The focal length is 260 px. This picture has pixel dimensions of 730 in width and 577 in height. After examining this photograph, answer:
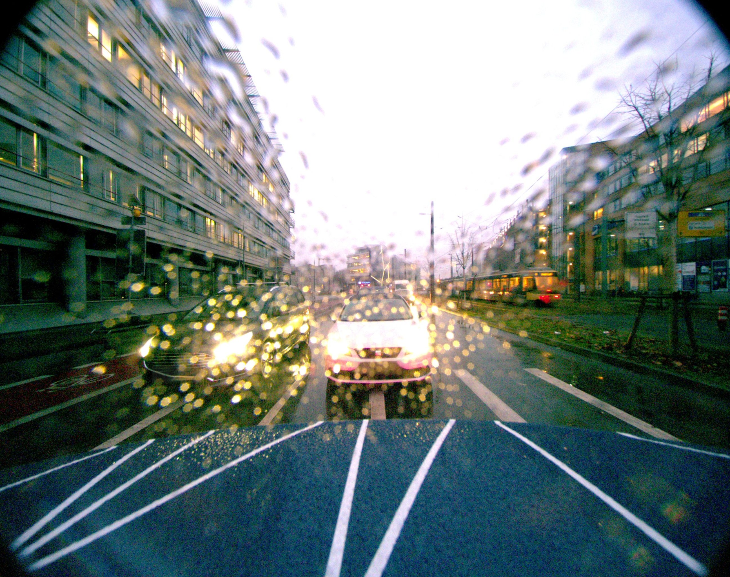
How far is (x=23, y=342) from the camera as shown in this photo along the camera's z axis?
28.6 ft

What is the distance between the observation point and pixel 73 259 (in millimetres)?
10836

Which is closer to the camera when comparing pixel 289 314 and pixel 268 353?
pixel 268 353

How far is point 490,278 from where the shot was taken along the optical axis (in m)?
28.2

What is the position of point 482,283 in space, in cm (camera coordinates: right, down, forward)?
(1369, -89, 3034)

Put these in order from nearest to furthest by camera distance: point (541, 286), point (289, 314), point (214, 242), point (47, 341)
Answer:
point (289, 314) → point (47, 341) → point (214, 242) → point (541, 286)

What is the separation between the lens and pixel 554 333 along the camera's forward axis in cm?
857

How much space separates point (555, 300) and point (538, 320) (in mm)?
8783

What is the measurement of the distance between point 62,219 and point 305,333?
11.3 metres

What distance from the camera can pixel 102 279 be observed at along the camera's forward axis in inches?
514

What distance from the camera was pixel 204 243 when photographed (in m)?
19.5

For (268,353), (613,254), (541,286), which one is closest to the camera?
(268,353)

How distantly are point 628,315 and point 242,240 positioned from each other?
102 feet

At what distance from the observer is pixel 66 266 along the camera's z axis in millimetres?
10733

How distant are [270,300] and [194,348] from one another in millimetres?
1878

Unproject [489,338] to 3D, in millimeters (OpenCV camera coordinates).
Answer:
(3842, 1475, 7996)

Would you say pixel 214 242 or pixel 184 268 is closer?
pixel 184 268

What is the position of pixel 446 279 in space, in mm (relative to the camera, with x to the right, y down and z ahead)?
(15294, -2293, 49046)

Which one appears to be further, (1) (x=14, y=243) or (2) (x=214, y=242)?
(2) (x=214, y=242)

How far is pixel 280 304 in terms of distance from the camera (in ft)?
20.0

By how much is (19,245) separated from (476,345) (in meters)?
16.4

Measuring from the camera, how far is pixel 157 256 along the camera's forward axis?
16.6 meters

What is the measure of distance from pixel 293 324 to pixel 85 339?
9.14 m
